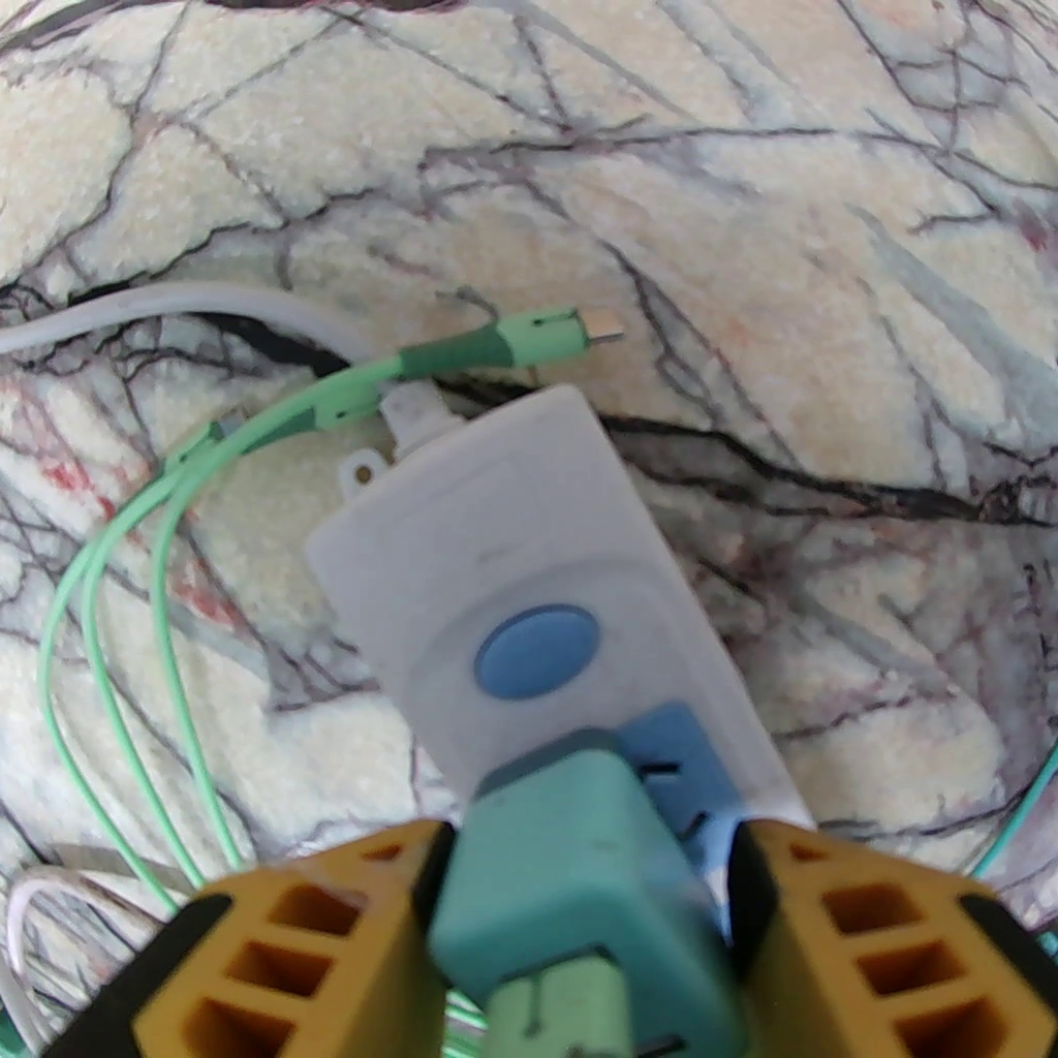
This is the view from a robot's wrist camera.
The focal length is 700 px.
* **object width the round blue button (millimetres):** 13
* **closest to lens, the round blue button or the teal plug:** teal plug
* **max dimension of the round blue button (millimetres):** 21
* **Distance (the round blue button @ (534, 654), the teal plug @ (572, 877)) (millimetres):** 40
